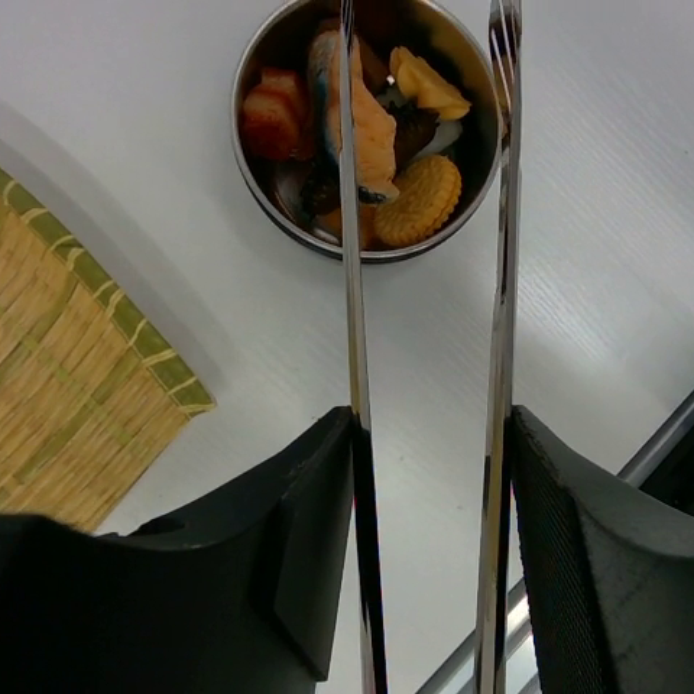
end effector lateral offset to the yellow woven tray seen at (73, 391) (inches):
left 7
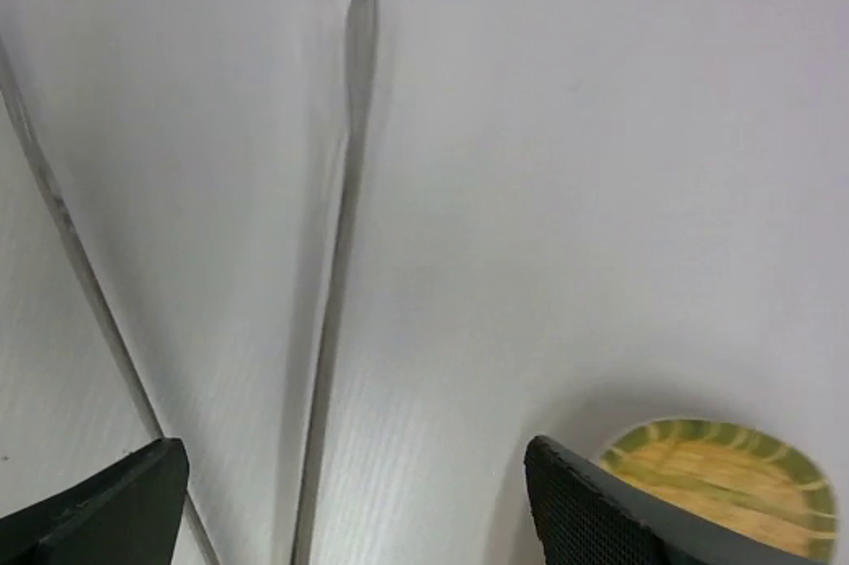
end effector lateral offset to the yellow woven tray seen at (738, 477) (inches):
right 8
